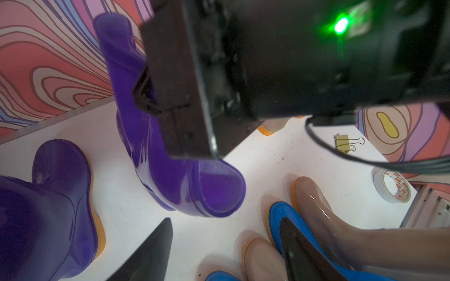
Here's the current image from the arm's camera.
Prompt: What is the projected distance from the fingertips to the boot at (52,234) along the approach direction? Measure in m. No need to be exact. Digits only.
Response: 0.06

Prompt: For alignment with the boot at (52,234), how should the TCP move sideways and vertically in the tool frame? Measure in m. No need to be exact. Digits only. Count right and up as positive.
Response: -0.22, -0.10

